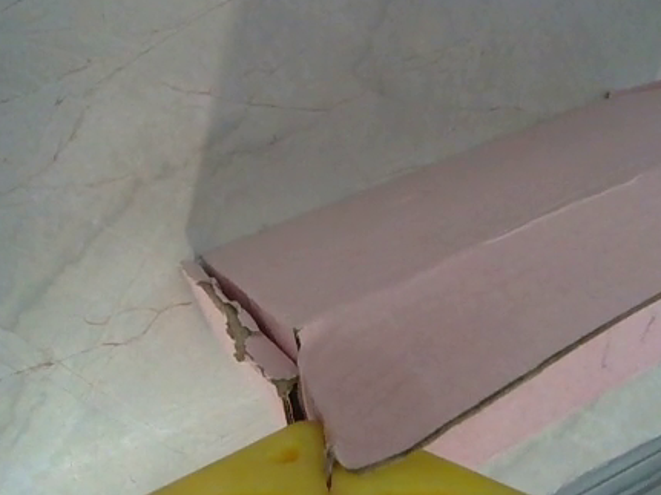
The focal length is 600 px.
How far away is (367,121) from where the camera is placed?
233mm

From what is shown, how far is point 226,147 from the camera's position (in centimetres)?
21.6

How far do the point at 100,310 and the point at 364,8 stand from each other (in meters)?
0.147

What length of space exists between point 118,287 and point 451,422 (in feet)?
0.518

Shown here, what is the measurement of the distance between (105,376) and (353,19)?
16.0 cm

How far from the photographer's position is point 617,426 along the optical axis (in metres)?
0.303

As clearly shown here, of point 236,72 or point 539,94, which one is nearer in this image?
point 236,72

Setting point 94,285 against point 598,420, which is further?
point 598,420

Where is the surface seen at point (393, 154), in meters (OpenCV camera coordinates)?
(0.025, -0.037, 0.239)

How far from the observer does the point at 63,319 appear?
20.6cm

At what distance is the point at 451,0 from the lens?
23.7 centimetres

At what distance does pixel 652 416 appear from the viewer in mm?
311

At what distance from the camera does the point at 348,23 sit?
224 mm

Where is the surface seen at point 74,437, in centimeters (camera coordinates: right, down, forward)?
(-9.1, 6.8, 21.4)

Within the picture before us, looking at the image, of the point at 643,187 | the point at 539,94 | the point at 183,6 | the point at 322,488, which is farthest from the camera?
the point at 539,94

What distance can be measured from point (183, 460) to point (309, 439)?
16.3 cm

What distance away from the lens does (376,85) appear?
0.232m

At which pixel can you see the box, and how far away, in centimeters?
(532,259), 10.5 centimeters
